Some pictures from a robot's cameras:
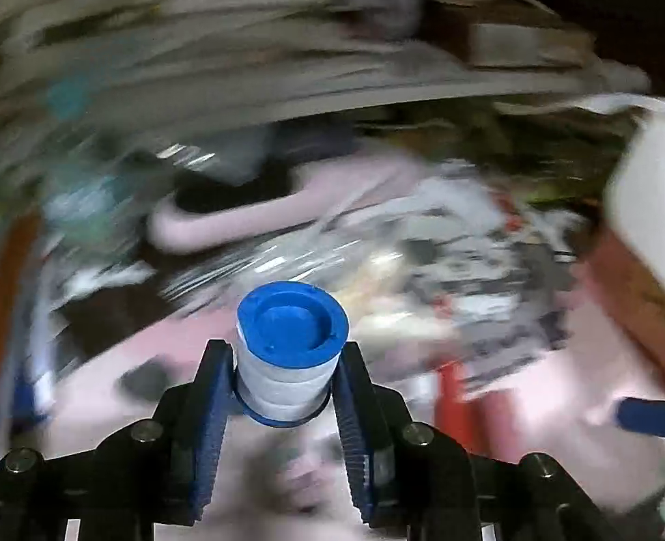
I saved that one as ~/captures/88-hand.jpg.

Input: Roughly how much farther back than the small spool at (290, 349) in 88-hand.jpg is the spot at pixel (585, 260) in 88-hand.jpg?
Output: 17.0 centimeters
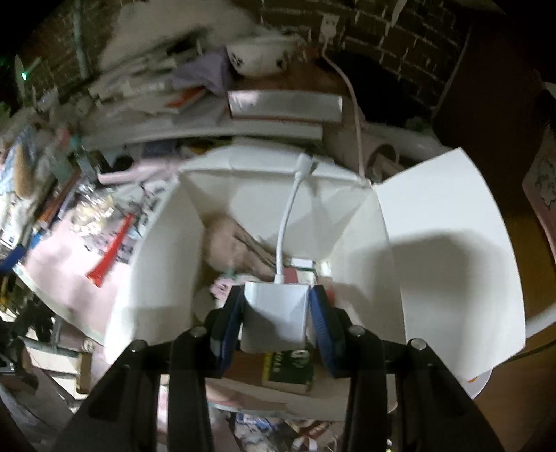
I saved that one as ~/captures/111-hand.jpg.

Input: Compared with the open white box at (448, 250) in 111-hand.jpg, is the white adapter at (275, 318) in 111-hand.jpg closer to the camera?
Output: no
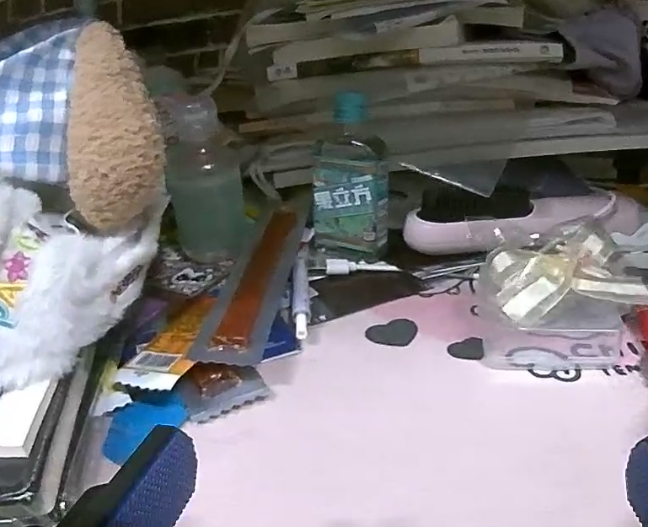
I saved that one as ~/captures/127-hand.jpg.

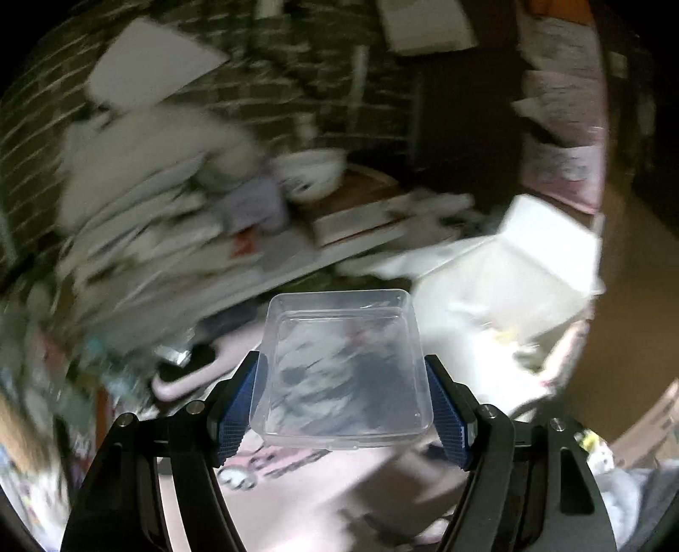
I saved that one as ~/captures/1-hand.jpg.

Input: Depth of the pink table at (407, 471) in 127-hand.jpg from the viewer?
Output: 19.5 centimeters
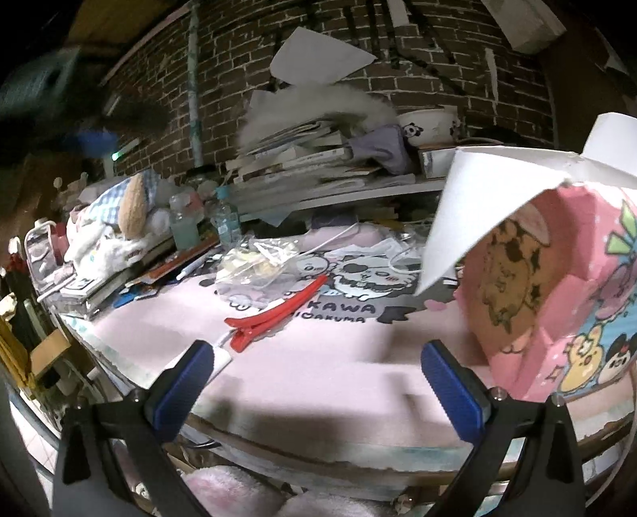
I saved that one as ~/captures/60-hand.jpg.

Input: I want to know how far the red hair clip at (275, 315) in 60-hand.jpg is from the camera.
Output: 20.7 centimeters
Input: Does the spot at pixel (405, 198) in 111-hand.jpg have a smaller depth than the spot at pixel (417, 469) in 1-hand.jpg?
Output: yes
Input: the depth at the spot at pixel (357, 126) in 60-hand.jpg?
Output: 47.1 centimeters
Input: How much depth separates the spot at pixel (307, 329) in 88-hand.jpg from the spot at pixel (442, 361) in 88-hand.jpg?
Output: 9.5 centimeters
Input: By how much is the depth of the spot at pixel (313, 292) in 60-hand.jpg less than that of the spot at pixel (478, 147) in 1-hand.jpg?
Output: 26.5 centimeters
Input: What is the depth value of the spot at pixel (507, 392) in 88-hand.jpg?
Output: 18.4 centimeters
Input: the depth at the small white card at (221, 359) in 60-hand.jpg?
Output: 16.0 centimeters
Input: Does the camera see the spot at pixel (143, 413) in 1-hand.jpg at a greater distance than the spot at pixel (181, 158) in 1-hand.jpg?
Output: no
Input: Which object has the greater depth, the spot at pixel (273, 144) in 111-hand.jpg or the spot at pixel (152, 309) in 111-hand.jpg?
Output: the spot at pixel (273, 144) in 111-hand.jpg
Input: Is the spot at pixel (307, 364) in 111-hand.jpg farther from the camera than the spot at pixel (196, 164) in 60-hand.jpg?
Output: no
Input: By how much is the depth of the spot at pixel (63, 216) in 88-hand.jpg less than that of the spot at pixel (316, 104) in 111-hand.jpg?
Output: 3.6 centimeters
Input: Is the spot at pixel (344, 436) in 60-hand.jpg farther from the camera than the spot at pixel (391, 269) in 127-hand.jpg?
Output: no
